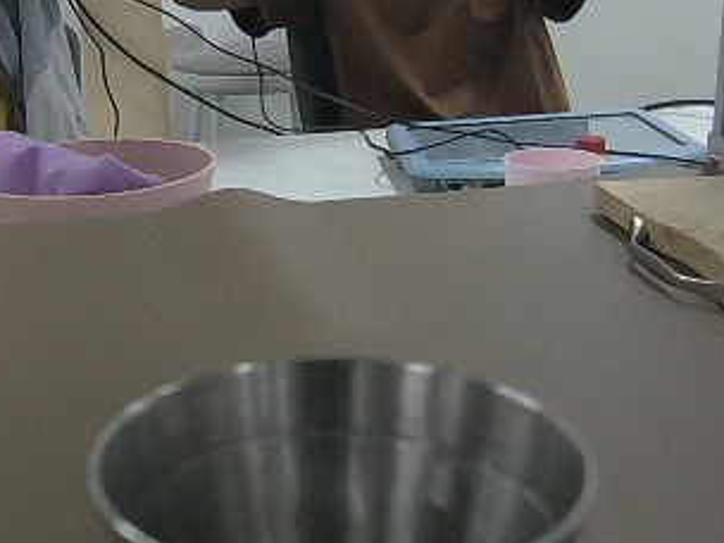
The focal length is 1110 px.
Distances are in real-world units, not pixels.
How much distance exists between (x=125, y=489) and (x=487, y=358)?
31.4cm

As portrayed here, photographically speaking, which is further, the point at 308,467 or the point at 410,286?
the point at 410,286

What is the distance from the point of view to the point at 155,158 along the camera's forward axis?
3.008 feet

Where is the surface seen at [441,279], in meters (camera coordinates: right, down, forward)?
(0.040, 0.004, 0.567)

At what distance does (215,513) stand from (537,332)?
1.089 ft

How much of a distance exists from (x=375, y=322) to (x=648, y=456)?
152 millimetres

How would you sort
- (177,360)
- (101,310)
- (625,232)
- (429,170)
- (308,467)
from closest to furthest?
1. (308,467)
2. (177,360)
3. (101,310)
4. (625,232)
5. (429,170)

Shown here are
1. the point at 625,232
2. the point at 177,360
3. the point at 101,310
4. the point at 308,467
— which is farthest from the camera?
the point at 625,232

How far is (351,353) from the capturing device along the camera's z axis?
1.571 ft

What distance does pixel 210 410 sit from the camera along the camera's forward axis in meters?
0.193

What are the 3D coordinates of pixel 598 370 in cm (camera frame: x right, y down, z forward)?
(9.5, 4.0, 46.3)

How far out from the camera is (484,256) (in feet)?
1.980

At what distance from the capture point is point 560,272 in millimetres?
578

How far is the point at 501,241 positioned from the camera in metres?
0.626

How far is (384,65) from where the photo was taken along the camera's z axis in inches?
68.31

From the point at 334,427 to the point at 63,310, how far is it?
0.357 meters

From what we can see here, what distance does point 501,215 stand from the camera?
2.220 ft

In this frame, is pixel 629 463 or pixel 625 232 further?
pixel 625 232

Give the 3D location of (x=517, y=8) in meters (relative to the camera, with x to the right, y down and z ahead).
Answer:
(0.234, -0.398, 1.696)

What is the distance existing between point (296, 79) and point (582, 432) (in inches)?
60.23

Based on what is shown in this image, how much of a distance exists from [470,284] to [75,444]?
9.11 inches

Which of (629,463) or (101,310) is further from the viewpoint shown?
(101,310)

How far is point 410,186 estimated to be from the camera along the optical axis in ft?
3.790
